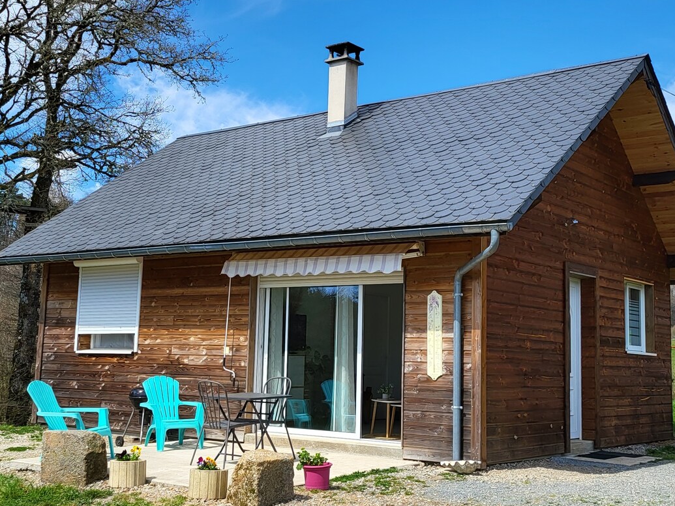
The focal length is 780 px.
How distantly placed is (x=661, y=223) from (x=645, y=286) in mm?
1114

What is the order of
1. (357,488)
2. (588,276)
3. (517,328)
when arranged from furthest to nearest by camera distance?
(588,276) → (517,328) → (357,488)

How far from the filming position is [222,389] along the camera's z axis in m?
10.4

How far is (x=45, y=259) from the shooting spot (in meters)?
11.7

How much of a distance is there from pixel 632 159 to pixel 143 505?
358 inches

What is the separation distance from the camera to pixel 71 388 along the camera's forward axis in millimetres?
12064

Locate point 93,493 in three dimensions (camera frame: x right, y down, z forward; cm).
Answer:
(-218, 215, 691)

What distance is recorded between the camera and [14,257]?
39.5 ft

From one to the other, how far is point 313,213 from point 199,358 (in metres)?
2.68

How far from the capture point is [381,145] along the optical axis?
38.0 ft

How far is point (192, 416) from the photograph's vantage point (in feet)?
35.2

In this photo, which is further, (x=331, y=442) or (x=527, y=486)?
(x=331, y=442)

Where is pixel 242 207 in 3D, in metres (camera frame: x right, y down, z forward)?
(-1.35, -0.65, 11.06)

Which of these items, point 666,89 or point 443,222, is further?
point 666,89

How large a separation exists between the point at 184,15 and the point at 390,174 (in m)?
8.61

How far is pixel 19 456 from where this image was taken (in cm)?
928

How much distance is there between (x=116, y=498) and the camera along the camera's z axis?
6741mm

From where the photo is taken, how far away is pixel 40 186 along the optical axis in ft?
53.1

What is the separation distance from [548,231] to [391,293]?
2205 millimetres

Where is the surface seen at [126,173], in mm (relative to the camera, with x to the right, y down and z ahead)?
(-3985, -1507, 14617)

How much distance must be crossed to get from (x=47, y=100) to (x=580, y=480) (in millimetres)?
12545

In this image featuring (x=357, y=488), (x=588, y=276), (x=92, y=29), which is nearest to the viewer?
(x=357, y=488)

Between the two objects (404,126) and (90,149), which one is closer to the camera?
(404,126)
